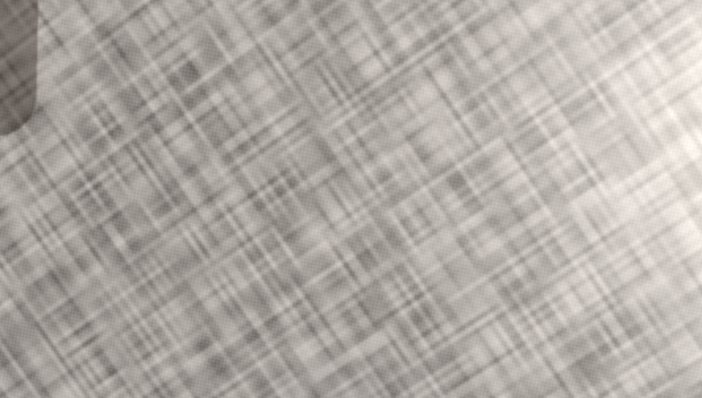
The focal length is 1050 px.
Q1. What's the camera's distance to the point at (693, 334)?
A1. Approximately 16.2 centimetres

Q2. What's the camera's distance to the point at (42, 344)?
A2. Approximately 16.7 centimetres

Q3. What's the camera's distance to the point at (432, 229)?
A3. Approximately 16.2 centimetres

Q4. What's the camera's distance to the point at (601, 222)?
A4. Approximately 16.0 centimetres

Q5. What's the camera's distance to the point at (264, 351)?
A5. Approximately 16.5 centimetres

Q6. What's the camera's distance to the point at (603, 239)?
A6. Approximately 16.1 centimetres

